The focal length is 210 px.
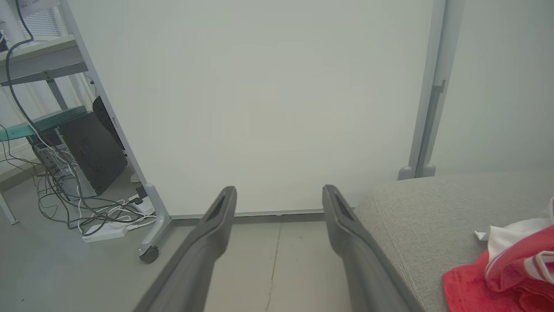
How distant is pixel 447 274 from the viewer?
24.9 cm

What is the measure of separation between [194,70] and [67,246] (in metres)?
1.011

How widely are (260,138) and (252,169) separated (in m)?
0.120

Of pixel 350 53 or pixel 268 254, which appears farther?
pixel 268 254

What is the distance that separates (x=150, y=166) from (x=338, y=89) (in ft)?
2.334

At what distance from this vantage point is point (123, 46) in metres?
0.594

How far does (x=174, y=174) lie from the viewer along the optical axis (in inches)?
31.52

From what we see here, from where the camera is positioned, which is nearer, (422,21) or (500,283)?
(500,283)

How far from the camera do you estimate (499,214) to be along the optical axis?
30.5cm

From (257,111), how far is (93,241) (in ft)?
3.191

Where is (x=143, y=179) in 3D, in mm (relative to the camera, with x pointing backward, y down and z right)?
(-826, 22, -527)

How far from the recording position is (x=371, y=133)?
669mm

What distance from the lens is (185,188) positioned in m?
0.830

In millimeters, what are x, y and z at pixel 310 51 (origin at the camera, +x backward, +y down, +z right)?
(-571, -330, 89)

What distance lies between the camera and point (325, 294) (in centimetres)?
61.5

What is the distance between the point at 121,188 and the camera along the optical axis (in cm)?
139.1

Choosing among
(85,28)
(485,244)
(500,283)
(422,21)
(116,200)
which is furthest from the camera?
(116,200)

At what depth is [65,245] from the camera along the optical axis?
937mm

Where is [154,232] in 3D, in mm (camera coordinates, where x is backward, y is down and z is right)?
(-833, 232, -486)

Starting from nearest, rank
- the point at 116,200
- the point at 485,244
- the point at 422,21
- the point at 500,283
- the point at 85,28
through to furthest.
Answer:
the point at 500,283
the point at 485,244
the point at 422,21
the point at 85,28
the point at 116,200

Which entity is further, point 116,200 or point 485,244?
point 116,200

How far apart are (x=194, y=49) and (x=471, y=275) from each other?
2.426 feet

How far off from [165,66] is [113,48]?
0.157 meters
